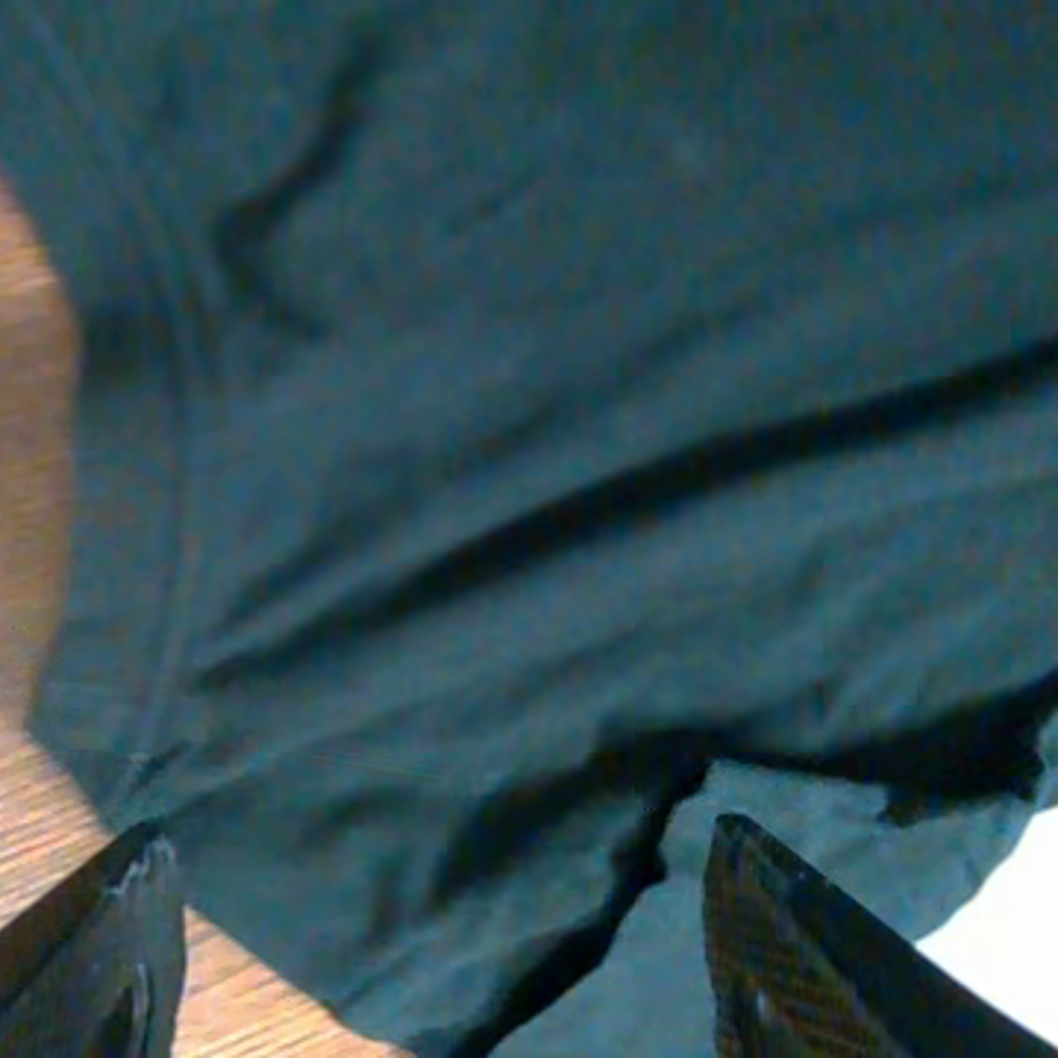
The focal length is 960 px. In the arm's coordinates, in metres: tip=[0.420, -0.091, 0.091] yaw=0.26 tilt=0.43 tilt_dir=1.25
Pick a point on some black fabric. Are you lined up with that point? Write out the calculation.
Black fabric: at (730, 421)
Going straight down, the gripper lands at: (321, 651)
Offset right in the picture ≈ 0.090 m
Offset up in the picture ≈ 0.046 m
Picture right, in the arm's axes = (cos(yaw), sin(yaw)) = (cos(0.26), sin(0.26)) = (0.966, 0.257)
Picture up, in the arm's axes = (-sin(yaw), cos(yaw)) = (-0.257, 0.966)
Move = offset right * picture right + offset up * picture up = 0.090 * (0.966, 0.257) + 0.046 * (-0.257, 0.966) = (0.075, 0.068) m
Goal = tip + move = (0.420, -0.091) + (0.075, 0.068) = (0.495, -0.023) m
Distance to move = sqrt(0.075^2 + 0.068^2) = 0.101 m
Lined up (within 0.02 m)? 0.101 >= 0.02, so no
